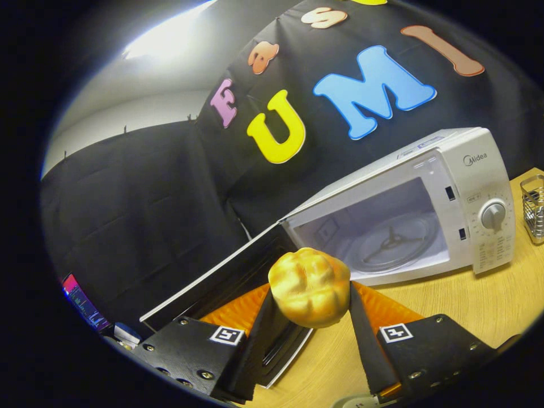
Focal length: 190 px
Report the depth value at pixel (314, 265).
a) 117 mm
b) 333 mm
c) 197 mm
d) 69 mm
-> a) 117 mm
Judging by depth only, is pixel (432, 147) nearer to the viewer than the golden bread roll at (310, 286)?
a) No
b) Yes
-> a) No
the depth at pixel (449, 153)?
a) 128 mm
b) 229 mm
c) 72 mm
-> a) 128 mm
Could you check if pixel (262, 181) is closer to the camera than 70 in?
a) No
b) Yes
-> b) Yes
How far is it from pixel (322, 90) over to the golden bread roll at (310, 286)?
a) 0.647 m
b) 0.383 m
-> a) 0.647 m
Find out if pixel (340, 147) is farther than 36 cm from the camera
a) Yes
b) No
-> a) Yes
